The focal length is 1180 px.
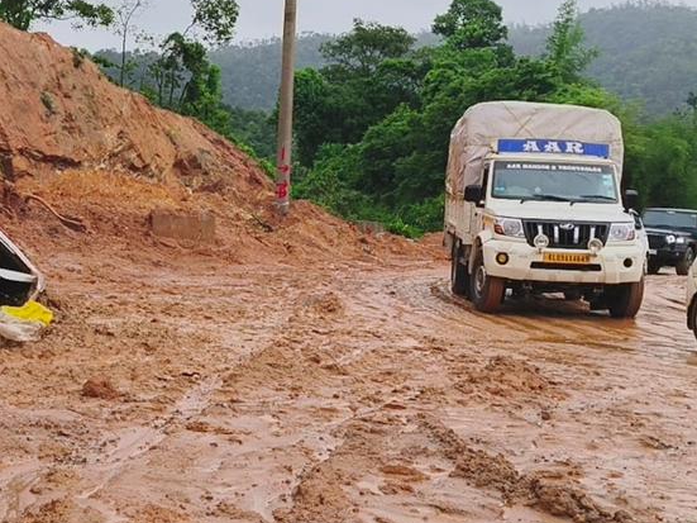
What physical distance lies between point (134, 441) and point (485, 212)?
8648 mm

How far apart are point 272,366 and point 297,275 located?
1014 centimetres

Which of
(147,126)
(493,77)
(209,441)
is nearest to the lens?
(209,441)

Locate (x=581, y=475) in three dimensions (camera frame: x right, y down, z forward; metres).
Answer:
(1.19, 1.11, 6.28)

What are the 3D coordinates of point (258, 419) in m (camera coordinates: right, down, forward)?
(-0.57, 1.00, 7.39)

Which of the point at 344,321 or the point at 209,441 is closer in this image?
the point at 209,441

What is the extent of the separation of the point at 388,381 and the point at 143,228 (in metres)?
13.5

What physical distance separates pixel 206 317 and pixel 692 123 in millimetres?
32542

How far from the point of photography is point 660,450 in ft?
23.1

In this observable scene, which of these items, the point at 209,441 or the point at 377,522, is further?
the point at 209,441

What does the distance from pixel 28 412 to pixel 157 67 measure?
35.3 meters

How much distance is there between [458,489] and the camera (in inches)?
233

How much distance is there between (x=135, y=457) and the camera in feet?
20.5

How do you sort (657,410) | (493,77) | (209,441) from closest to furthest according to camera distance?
1. (209,441)
2. (657,410)
3. (493,77)

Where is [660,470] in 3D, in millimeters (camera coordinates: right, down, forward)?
(1655, 1116, 6528)

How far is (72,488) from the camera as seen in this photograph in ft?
18.2

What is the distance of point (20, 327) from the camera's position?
9239 mm

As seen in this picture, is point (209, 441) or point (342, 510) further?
point (209, 441)

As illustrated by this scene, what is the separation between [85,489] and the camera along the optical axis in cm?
555

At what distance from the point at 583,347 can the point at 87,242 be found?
10853mm

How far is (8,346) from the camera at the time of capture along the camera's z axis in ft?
29.6

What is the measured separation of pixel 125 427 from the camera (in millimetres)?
6965

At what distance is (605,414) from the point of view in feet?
26.5
